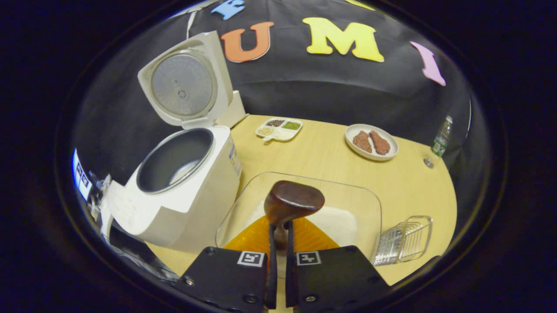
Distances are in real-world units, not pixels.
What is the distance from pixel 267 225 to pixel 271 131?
1.533ft

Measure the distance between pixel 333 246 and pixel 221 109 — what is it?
1.014 feet

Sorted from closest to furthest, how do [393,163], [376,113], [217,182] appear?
[217,182] → [393,163] → [376,113]

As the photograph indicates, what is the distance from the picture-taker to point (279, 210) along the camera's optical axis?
0.087m

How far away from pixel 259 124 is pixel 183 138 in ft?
1.241

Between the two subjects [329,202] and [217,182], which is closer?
[217,182]

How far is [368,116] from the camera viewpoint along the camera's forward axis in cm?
54.5

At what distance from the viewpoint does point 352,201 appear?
0.271 m

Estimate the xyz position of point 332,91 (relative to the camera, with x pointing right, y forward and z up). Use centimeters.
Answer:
(24.8, 54.6, 35.8)

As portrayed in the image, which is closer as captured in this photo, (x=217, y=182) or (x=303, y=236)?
(x=303, y=236)

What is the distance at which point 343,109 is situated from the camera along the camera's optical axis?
0.582m

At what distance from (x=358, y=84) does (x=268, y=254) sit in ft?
2.316

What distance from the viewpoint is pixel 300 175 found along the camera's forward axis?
36.3 cm

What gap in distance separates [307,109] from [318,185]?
1.600ft

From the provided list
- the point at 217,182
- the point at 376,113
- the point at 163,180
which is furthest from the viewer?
the point at 376,113

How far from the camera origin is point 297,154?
43.0cm

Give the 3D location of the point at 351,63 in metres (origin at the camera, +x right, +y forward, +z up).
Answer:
(0.325, 0.418, 0.488)

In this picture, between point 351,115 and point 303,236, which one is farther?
point 351,115

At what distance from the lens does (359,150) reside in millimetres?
381

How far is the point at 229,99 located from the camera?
0.822 ft

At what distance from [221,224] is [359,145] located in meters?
0.462

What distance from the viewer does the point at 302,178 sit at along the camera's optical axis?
35.0 cm

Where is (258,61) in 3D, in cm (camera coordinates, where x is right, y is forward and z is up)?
(-10.5, 54.3, 57.2)
